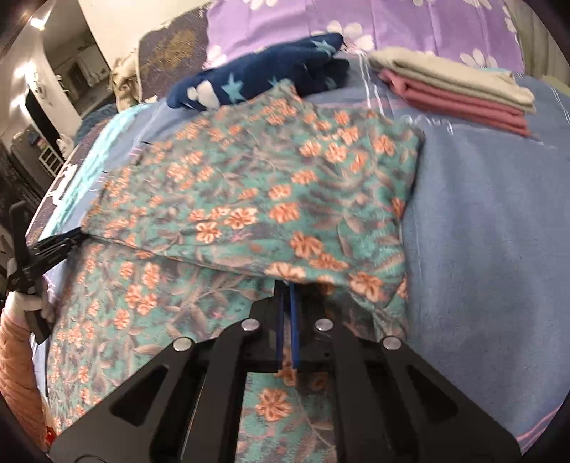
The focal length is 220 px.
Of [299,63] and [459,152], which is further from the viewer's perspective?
[299,63]

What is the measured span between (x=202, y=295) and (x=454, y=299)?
0.15m

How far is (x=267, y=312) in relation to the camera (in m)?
0.09

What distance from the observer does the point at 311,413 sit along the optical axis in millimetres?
71

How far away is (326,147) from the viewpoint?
18.4cm

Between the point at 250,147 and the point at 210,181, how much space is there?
54 millimetres

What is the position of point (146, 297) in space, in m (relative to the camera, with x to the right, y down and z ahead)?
(-0.107, 0.055, 0.138)

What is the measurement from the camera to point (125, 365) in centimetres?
10.3

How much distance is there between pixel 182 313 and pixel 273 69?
1.047ft

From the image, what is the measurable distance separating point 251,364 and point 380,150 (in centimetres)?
15.8

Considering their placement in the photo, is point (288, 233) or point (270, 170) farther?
point (270, 170)

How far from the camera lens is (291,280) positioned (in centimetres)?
11.2

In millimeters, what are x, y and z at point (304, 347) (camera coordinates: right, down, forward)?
(7, 44, 72)

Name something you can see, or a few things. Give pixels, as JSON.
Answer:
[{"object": "doorway", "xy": [68, 71]}]

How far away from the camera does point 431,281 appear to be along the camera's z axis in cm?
9.6

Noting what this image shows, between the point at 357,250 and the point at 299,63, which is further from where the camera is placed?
the point at 299,63

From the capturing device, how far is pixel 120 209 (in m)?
0.23

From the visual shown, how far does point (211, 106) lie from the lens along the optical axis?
14.56 inches
